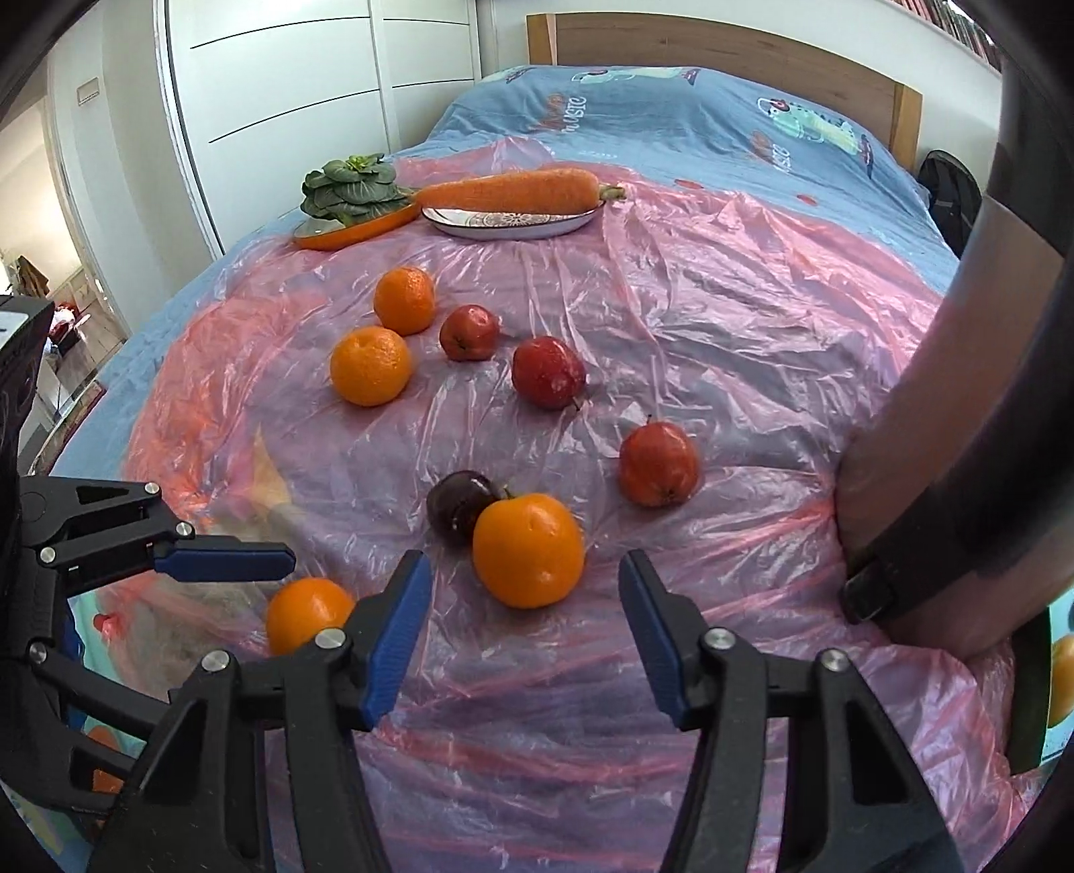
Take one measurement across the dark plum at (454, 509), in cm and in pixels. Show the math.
Physical size ≈ 3.0 cm
Endpoints: (436, 533), (484, 474)
Size in the image = √((484 - 436)² + (533 - 474)²) = 76 px
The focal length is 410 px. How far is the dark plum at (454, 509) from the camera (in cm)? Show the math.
Depth = focal length · physical size / size in the image = 410 · 3.0 / 76 = 16.2 cm
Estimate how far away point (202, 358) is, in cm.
24.2
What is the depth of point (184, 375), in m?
0.233
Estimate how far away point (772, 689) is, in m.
0.060
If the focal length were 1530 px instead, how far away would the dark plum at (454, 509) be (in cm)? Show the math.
Depth = focal length · physical size / size in the image = 1530 · 3.0 / 76 = 60.4 cm
